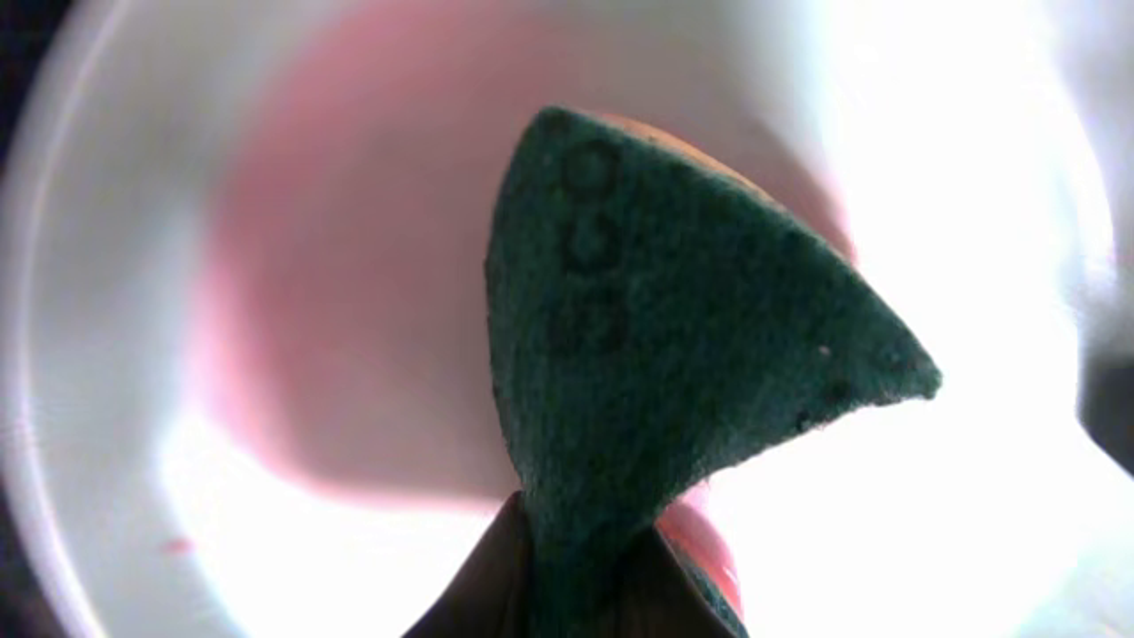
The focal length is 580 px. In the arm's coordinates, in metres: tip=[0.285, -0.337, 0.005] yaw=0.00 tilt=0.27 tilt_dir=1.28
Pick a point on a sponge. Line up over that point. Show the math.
Sponge: pixel (674, 357)
Spot straight below the gripper: (565, 523)
Offset right in the image ≈ 0.012 m
Offset up in the image ≈ 0.034 m
Image right, in the arm's axes = (cos(yaw), sin(yaw)) = (cos(0.00), sin(0.00)) = (1.000, 0.000)
Image up, in the arm's axes = (-sin(yaw), cos(yaw)) = (0.000, 1.000)
Move = offset right × image right + offset up × image up = 0.012 × (1.000, 0.000) + 0.034 × (0.000, 1.000) = (0.012, 0.034) m
Target = tip + move = (0.285, -0.337) + (0.012, 0.034) = (0.297, -0.303) m
Length of the move = √(0.012² + 0.034²) = 0.036 m
Lined up before moving (within 0.02 m)? 0.036 ≥ 0.02, so no
